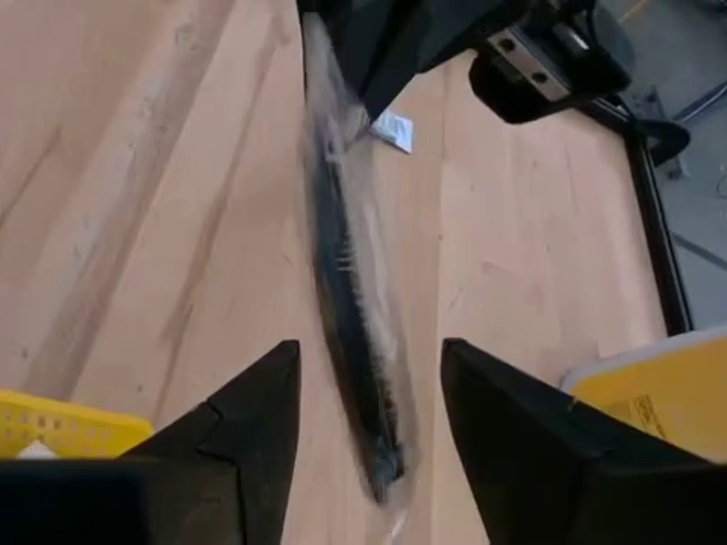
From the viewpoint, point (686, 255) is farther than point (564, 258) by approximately 79.2 in.
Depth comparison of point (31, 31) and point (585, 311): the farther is point (585, 311).
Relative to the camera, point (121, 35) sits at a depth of 14.4 in.
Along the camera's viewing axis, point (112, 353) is 10.6 in out.
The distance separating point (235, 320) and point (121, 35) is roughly 9.6 in.
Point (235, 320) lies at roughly 12.4 in from the camera.
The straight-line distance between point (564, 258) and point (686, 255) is 96.0 in.
